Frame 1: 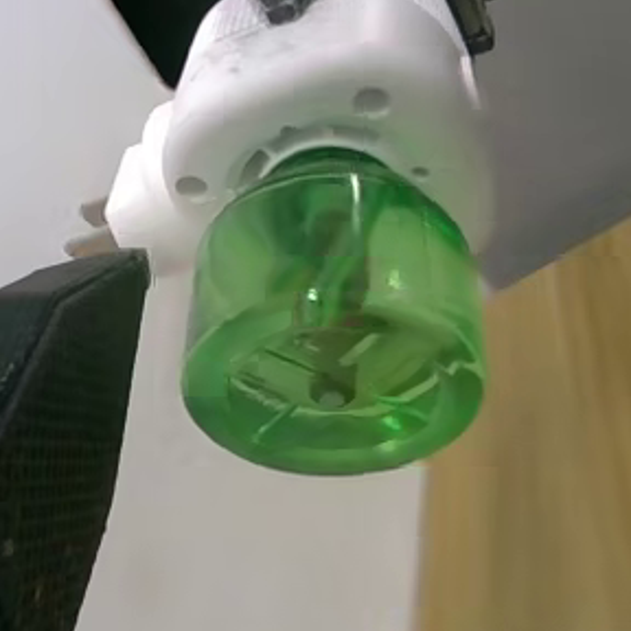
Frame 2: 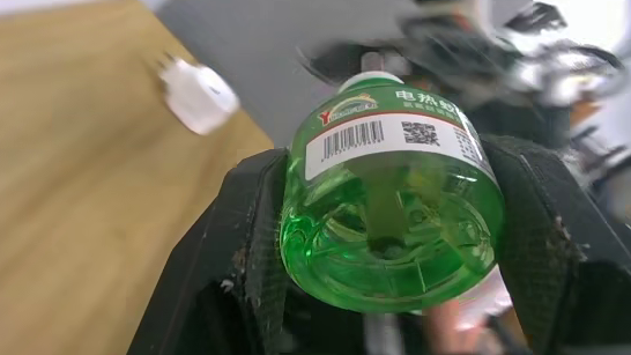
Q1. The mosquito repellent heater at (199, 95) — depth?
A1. 46.3cm.

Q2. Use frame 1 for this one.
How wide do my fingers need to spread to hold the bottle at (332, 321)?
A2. 4.1cm.

